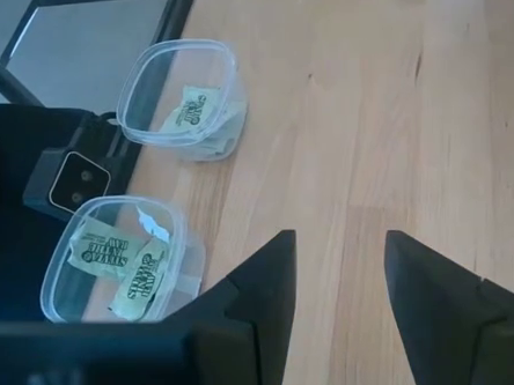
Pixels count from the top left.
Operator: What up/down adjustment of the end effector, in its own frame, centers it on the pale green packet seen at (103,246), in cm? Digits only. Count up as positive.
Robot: -6.4
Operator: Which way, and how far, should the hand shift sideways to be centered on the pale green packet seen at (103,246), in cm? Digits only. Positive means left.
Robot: +14.4
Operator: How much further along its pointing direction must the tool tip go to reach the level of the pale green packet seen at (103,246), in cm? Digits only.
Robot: 12.3
